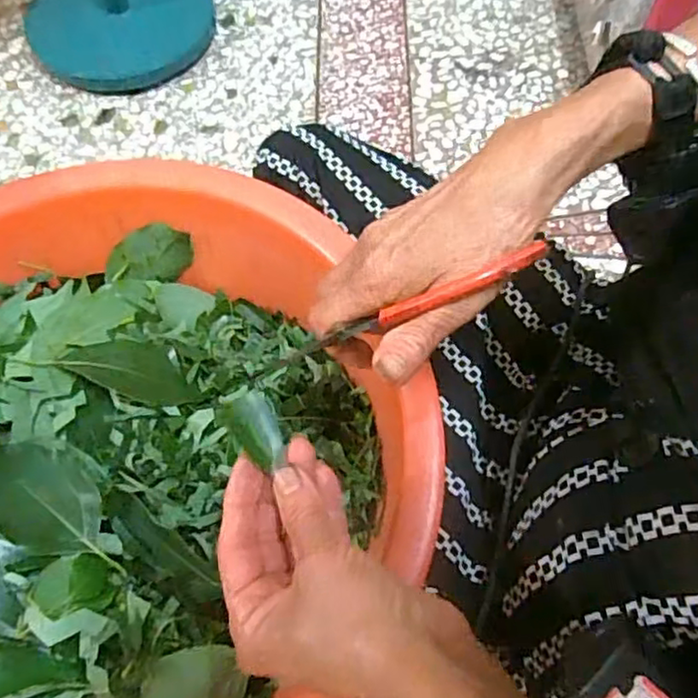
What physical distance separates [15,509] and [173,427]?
0.344 feet

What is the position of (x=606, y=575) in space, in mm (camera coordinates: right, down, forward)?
(115, 101, 290)

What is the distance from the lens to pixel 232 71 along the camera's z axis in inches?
43.32

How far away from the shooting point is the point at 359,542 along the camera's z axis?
0.40 metres

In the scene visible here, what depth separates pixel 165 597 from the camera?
368mm

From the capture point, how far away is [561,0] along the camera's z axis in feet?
3.85

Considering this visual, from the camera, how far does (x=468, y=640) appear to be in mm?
237

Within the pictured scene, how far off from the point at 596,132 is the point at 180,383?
1.058 feet

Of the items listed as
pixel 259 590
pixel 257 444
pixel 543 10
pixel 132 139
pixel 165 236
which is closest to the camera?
pixel 259 590

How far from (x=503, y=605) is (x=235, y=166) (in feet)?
2.73

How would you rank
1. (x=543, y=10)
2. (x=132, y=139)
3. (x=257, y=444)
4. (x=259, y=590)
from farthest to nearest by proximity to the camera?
(x=543, y=10), (x=132, y=139), (x=257, y=444), (x=259, y=590)

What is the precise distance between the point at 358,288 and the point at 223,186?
19.1 centimetres

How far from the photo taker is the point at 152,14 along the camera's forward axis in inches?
44.06

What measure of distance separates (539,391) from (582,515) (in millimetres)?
121

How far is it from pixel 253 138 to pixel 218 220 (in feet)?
2.09

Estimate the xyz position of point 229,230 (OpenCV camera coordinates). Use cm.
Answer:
(-8.5, -8.4, 46.0)

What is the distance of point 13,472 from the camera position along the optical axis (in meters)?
0.40

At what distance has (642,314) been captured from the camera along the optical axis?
344mm

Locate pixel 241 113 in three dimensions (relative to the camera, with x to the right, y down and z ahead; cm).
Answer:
(-17.5, -38.5, 106.2)

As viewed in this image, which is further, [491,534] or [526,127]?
[491,534]

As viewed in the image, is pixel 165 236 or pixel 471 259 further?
pixel 165 236

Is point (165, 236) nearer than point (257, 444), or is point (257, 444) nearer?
point (257, 444)

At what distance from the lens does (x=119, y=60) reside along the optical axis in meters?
1.08
